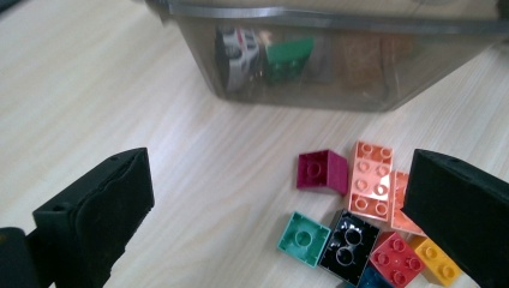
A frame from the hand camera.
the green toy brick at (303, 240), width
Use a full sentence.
The real width of the green toy brick at (303, 240) is roughly 3.2 cm.

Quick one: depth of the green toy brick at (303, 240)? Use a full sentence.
Seen from the camera, the green toy brick at (303, 240) lies at a depth of 20.1 cm.

